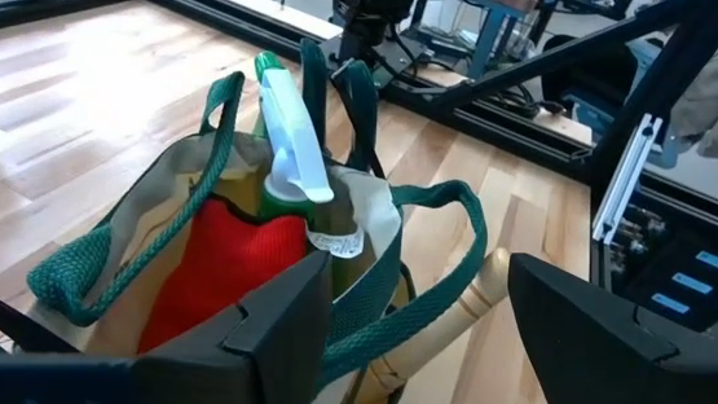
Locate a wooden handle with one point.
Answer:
(443,320)

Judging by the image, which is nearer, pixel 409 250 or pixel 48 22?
pixel 409 250

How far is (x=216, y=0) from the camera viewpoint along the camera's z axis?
2.314ft

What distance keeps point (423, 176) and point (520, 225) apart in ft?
0.40

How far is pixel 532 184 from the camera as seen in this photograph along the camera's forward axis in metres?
0.52

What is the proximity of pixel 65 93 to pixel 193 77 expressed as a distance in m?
0.14

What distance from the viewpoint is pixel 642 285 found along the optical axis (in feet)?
1.86

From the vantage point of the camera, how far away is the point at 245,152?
0.748ft

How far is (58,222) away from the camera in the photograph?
1.122ft

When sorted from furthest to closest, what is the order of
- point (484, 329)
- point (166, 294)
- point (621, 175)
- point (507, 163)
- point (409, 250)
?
point (507, 163) → point (621, 175) → point (409, 250) → point (484, 329) → point (166, 294)

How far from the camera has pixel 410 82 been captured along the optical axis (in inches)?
24.95

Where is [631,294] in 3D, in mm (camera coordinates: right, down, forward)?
(394, 134, 581)

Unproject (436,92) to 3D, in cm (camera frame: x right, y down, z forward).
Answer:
(10.8, -15.1, 57.4)

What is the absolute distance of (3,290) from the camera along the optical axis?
29.0 cm

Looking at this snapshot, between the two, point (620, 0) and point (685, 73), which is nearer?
point (685, 73)

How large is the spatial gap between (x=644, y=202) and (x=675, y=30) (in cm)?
20.9

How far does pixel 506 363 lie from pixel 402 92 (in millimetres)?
389

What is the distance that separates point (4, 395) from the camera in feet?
0.12
